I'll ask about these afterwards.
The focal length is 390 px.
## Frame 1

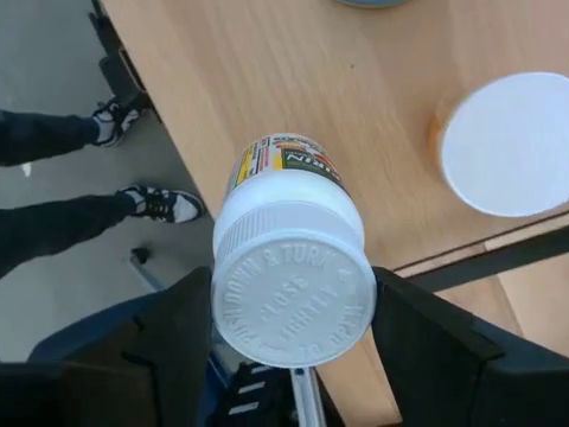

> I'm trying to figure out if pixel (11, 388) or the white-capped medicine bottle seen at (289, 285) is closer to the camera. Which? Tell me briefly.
That's pixel (11, 388).
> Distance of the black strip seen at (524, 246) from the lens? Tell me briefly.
It's about 16 cm away.
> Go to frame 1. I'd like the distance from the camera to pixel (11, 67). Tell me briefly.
I'd estimate 121 cm.
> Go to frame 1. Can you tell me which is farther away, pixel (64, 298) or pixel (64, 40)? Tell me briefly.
It would be pixel (64, 298).
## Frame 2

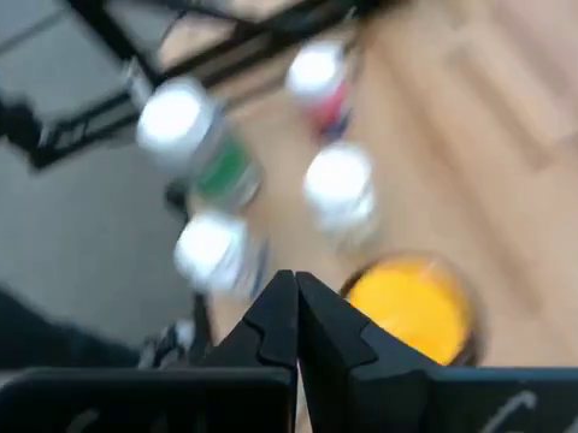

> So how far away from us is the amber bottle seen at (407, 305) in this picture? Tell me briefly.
Looks like 16 cm.
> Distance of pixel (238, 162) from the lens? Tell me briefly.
About 31 cm from the camera.
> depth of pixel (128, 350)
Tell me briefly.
Approximately 120 cm.
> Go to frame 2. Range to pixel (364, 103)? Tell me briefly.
Close to 54 cm.
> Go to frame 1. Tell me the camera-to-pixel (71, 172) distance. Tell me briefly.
127 cm or so.
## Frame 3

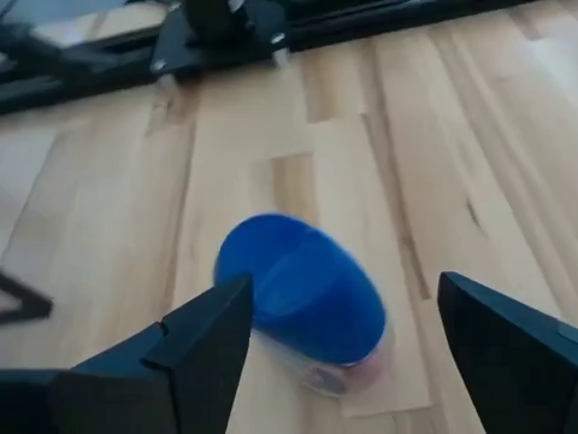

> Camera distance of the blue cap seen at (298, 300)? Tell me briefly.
Approximately 12 cm.
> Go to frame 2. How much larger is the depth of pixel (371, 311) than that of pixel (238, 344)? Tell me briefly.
Roughly 10 cm farther from the camera.
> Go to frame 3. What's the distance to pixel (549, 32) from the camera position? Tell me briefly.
It's about 30 cm away.
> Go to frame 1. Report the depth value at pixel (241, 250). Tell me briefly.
The depth is 9 cm.
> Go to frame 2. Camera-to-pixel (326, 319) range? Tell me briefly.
I'd estimate 8 cm.
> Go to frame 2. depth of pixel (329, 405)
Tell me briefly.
Close to 7 cm.
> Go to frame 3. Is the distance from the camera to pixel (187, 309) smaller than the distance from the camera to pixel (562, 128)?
Yes
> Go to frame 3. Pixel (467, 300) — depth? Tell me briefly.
That's 9 cm.
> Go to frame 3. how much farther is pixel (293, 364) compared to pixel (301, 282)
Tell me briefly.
Pixel (293, 364) is farther by 7 cm.
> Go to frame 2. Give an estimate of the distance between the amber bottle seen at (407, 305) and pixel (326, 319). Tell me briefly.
My estimate is 10 cm.
